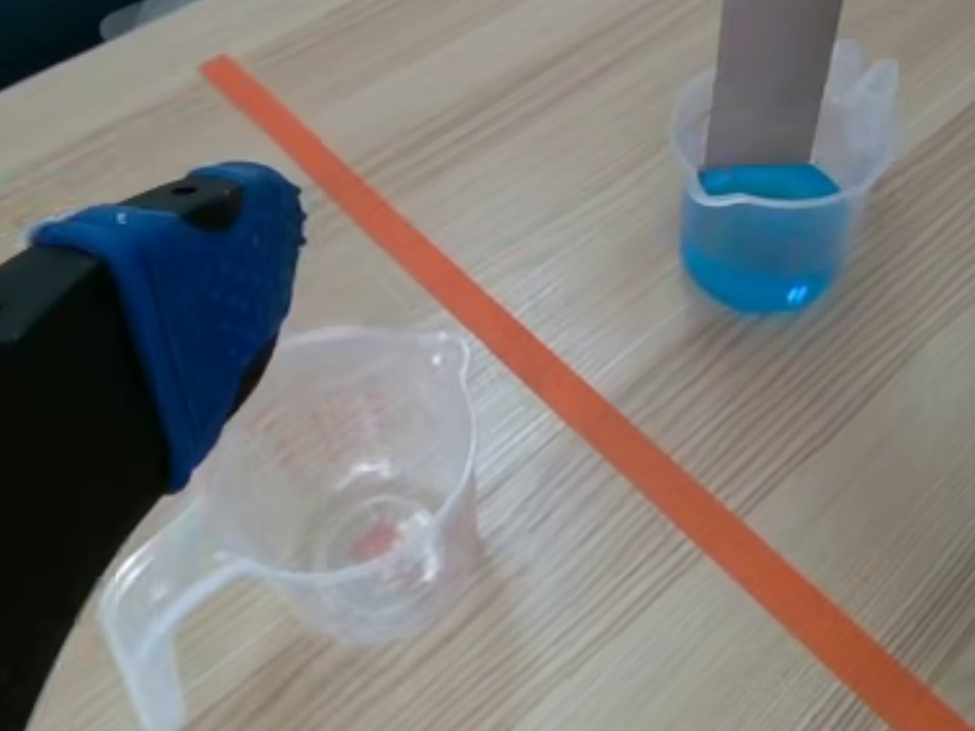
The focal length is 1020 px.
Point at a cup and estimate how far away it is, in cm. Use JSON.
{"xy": [330, 495], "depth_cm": 39.3}
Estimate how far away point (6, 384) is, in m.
0.076
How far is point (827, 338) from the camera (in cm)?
45.3
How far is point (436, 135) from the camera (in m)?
0.547
